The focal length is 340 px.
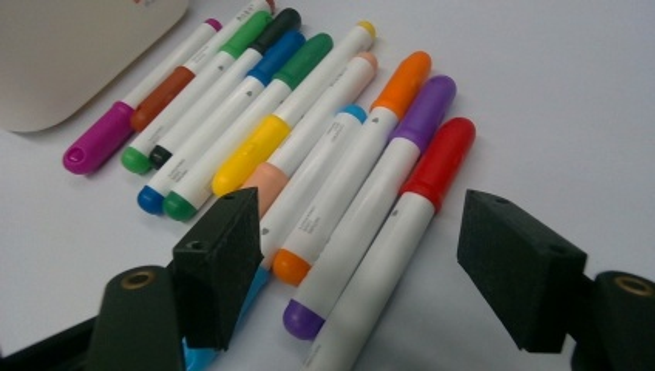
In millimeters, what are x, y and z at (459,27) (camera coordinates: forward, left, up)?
(205, -81, 97)

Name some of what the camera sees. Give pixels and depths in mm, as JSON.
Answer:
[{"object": "red-capped marker pen", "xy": [420, 203], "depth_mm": 134}, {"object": "purple-capped marker pen", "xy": [371, 212], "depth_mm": 138}]

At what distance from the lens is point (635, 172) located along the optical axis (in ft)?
0.45

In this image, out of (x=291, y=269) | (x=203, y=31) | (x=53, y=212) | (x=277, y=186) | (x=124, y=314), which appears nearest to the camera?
(x=124, y=314)

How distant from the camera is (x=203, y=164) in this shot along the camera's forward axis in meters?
0.17

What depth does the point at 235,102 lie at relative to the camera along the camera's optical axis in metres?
0.19

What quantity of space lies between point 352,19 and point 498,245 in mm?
198

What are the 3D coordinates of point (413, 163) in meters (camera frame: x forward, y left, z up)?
(0.150, -0.038, 0.010)

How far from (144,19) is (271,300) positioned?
0.698 feet

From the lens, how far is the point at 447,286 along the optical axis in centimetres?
12.7

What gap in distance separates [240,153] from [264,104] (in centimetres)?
3.6

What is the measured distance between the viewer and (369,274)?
123 millimetres

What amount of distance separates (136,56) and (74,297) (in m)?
0.17

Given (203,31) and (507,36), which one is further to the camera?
(203,31)

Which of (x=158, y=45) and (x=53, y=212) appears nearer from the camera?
(x=53, y=212)

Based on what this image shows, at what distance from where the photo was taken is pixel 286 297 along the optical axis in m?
0.14

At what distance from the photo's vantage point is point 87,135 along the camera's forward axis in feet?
0.62

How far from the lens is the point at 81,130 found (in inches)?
8.53
